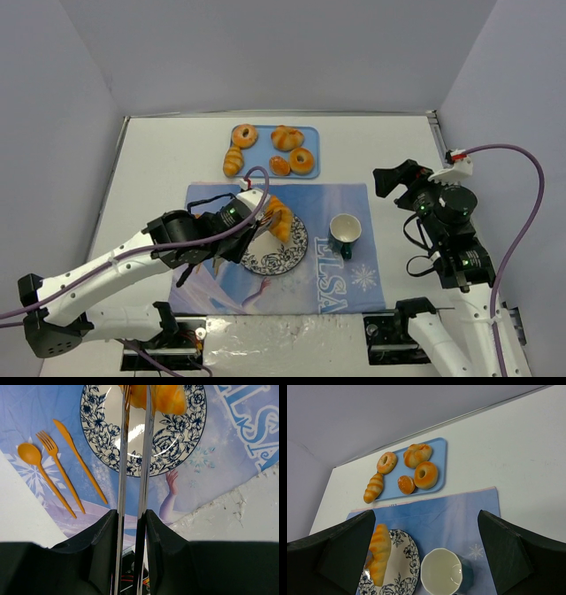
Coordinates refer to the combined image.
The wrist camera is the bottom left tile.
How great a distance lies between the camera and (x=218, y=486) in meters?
0.331

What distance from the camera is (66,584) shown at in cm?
5.0

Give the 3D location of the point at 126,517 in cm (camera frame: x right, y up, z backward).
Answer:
(-2.3, -5.1, -35.6)

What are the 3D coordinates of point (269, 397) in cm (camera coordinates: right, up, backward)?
(22.5, 16.2, -28.9)

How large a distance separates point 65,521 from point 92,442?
7.03 inches

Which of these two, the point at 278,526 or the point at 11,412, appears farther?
the point at 278,526

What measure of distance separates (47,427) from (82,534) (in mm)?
309

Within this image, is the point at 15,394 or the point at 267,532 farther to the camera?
the point at 267,532

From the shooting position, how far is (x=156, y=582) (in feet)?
0.213

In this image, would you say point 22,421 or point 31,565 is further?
point 22,421

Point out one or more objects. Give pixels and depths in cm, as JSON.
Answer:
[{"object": "plate", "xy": [98, 441], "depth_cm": 31.3}]

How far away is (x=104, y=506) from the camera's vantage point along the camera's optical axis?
354mm

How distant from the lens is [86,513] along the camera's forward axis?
35.9 cm

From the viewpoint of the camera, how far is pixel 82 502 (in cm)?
35.5

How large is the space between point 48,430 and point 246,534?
17.68 inches

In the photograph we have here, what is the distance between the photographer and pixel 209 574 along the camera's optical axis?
3.0 centimetres

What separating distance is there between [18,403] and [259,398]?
1.424ft

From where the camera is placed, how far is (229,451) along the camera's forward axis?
31.4 centimetres
